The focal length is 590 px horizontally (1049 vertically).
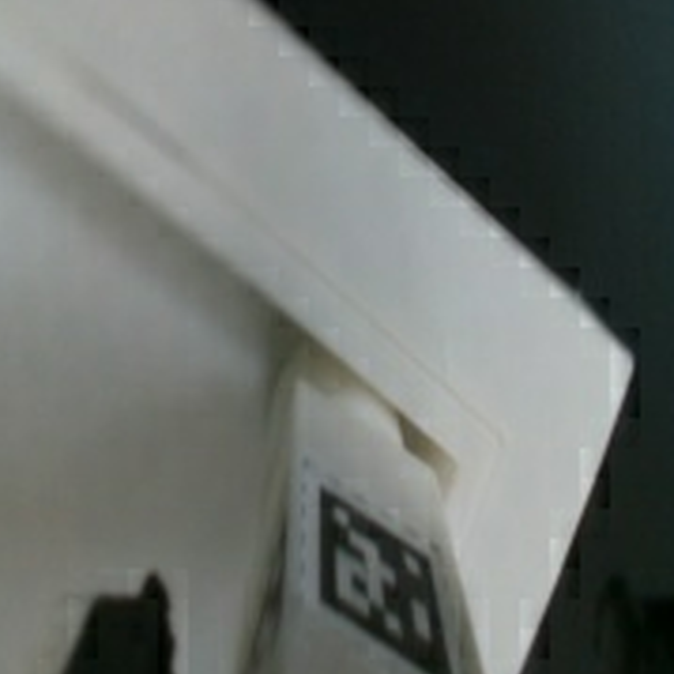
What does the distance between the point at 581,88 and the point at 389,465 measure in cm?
7.3

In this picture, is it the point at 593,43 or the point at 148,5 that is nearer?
the point at 148,5

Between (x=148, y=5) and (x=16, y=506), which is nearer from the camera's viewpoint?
(x=148, y=5)

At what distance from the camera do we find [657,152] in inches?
5.71

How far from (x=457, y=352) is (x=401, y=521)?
1.49 inches

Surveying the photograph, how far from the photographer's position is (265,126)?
0.111 metres

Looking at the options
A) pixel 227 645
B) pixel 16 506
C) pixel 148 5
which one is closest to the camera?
pixel 148 5

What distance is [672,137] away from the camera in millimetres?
145

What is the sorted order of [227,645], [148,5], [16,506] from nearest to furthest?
[148,5] → [16,506] → [227,645]

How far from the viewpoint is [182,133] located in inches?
4.36

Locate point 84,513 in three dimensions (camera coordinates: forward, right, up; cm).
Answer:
(12.9, -5.4, -2.1)

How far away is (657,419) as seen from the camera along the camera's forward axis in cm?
15.7

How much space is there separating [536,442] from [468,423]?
15mm

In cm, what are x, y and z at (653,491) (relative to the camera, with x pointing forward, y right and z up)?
(16.0, 8.5, -2.3)

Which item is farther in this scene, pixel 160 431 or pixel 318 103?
pixel 160 431

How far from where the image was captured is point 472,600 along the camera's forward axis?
0.130 meters

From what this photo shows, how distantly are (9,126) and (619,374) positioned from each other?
0.137 meters

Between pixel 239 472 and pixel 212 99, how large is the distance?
6.1 centimetres

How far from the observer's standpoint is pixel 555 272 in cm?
14.9

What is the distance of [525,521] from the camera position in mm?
127

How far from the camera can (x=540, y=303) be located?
120 mm

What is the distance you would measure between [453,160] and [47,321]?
10.0 centimetres

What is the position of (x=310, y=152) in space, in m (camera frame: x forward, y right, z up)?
(0.112, -0.005, 0.020)
